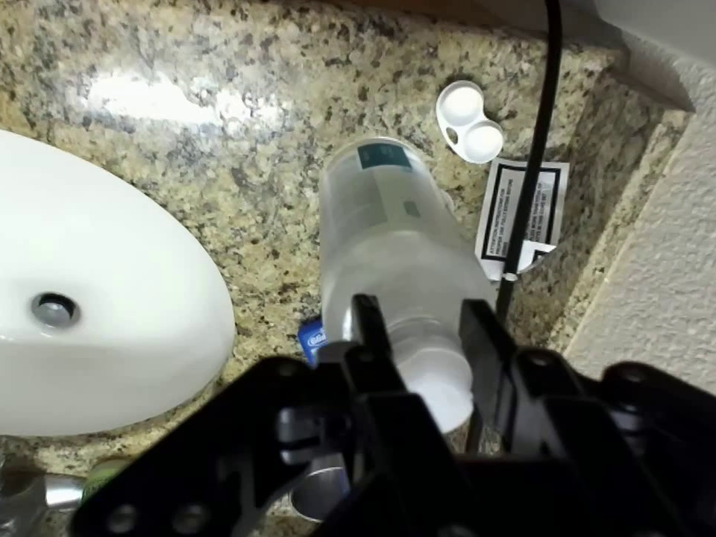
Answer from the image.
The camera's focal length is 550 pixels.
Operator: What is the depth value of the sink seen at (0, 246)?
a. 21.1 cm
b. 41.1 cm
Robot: b
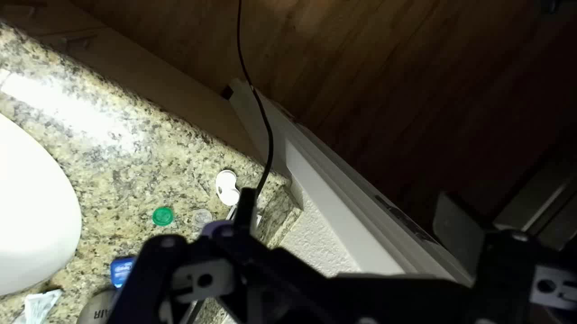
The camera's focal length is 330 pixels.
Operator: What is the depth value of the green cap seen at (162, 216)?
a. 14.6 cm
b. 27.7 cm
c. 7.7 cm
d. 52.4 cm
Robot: d
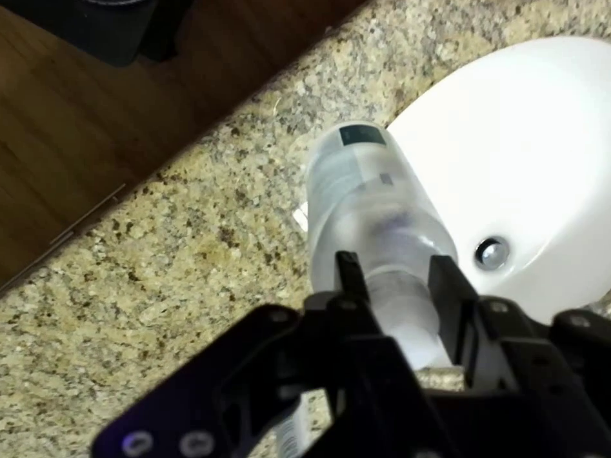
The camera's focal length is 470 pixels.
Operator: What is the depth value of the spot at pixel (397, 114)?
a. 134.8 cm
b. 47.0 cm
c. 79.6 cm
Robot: b
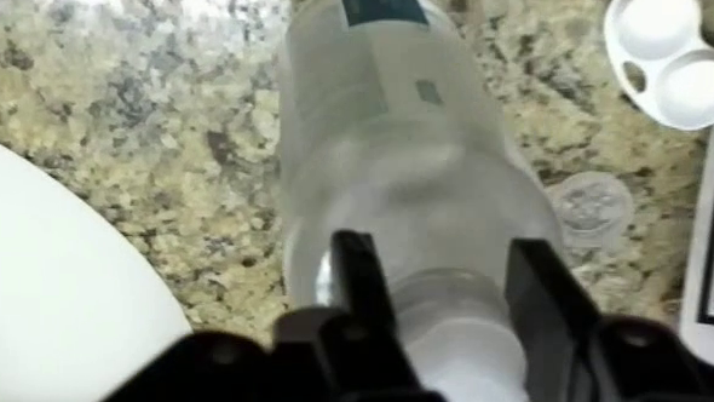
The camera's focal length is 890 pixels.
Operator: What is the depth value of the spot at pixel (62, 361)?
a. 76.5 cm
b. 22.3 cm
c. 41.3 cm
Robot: c
